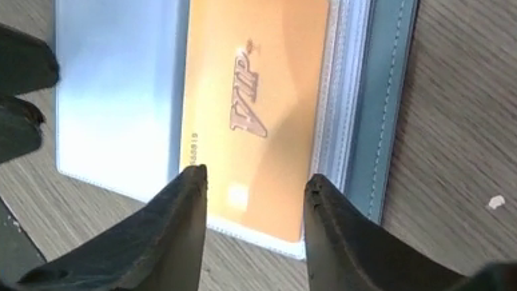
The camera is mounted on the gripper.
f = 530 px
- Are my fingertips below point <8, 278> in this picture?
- no
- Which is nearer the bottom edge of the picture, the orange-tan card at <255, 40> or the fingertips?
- the fingertips
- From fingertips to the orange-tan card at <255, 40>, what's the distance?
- 5.3 centimeters
